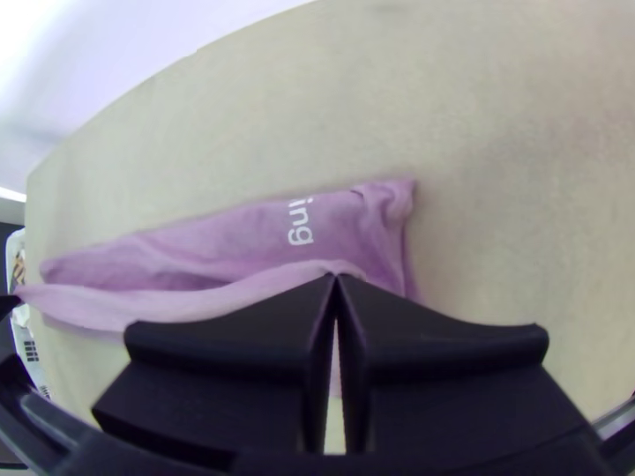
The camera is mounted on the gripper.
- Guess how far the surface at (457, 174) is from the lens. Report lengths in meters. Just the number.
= 0.19
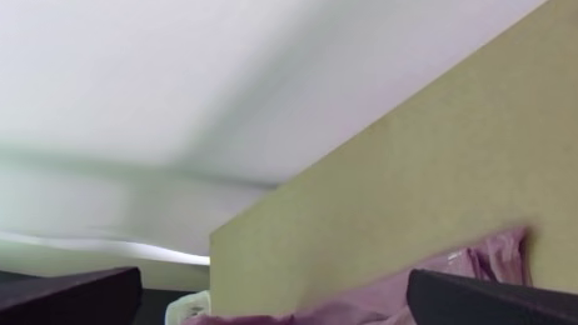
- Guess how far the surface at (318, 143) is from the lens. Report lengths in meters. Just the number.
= 0.79
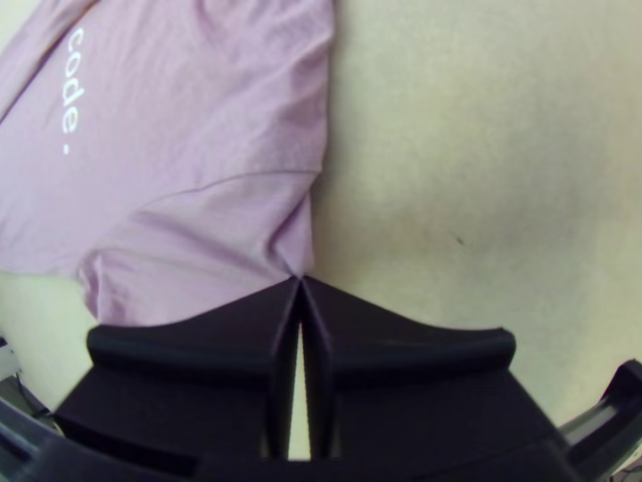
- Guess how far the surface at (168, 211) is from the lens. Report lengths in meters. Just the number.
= 0.14
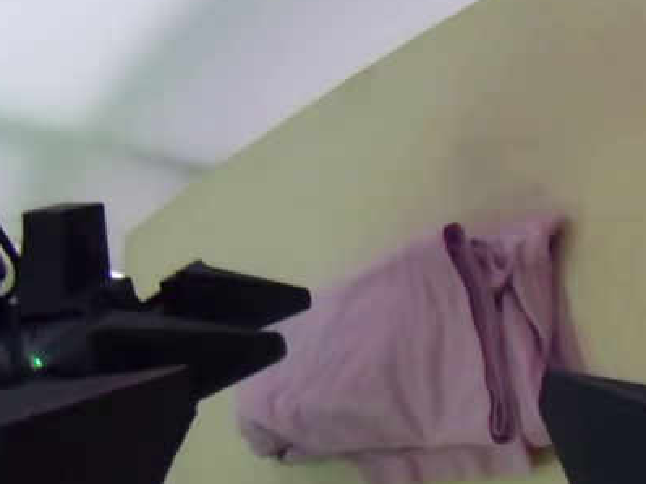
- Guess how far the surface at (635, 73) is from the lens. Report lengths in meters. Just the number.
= 0.29
